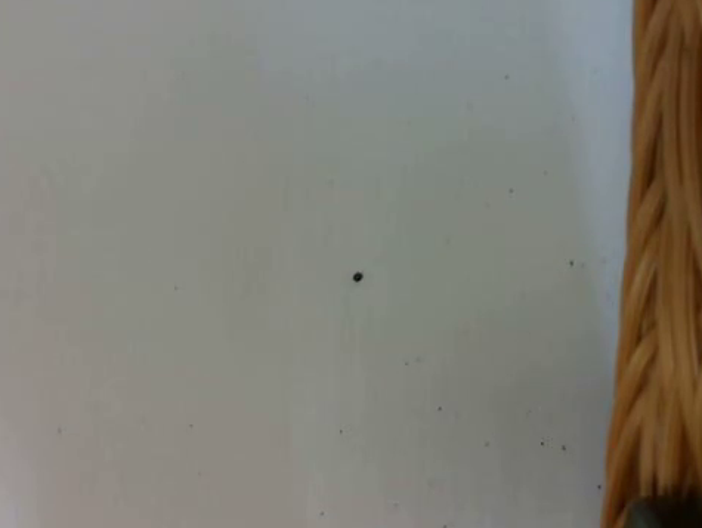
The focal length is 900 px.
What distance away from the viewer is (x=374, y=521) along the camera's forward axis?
0.21 m

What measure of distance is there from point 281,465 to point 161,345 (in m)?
0.04

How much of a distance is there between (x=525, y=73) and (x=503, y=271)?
5.4cm

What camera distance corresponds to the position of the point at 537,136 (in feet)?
0.78

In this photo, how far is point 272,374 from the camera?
202 millimetres

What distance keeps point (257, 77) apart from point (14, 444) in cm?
9.5

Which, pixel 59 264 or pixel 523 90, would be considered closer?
pixel 59 264

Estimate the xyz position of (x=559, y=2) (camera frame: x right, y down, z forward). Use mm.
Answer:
(57, -71, 248)

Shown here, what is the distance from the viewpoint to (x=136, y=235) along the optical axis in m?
0.20

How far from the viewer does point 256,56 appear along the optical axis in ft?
0.69

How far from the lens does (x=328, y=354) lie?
20.8 centimetres

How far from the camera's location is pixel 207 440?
19.5 centimetres

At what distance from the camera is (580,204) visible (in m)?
0.24

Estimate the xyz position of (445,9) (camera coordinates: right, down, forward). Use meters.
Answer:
(0.024, -0.065, 0.234)

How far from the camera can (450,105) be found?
23.0 centimetres

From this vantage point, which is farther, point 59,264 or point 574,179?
point 574,179

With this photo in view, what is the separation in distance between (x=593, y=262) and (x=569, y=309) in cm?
1.6

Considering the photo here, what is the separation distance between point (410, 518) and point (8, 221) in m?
0.11

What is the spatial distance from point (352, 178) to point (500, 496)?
0.09m

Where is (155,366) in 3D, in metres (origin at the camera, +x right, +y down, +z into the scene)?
(-0.041, 0.022, 0.193)
